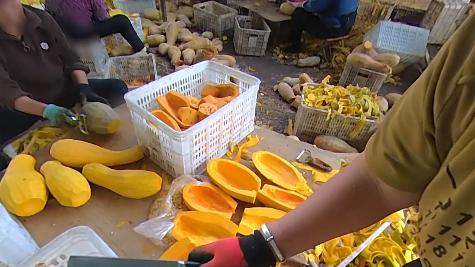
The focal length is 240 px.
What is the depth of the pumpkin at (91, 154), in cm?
107.5
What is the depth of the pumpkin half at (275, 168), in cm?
106.9
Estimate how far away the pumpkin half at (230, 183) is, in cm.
100.6
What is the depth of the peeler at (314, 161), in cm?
114.0
